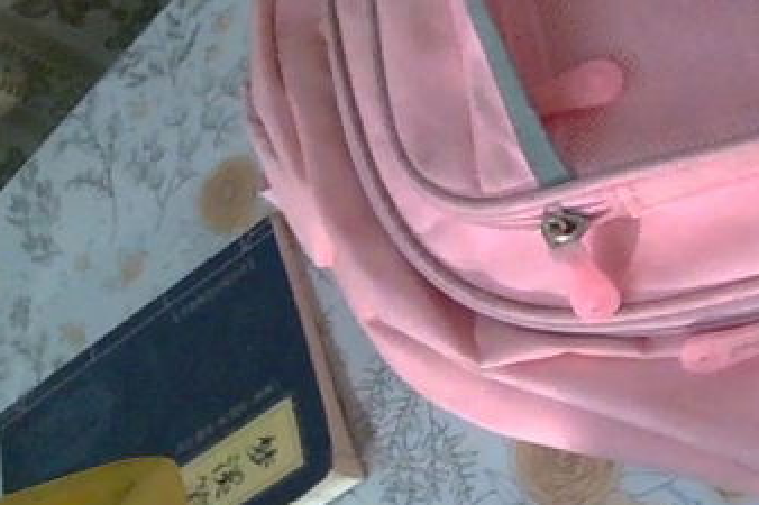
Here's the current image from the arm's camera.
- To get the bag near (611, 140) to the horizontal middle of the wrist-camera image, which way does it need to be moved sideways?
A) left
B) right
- A) left
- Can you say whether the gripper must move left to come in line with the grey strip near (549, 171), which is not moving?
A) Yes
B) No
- B) No
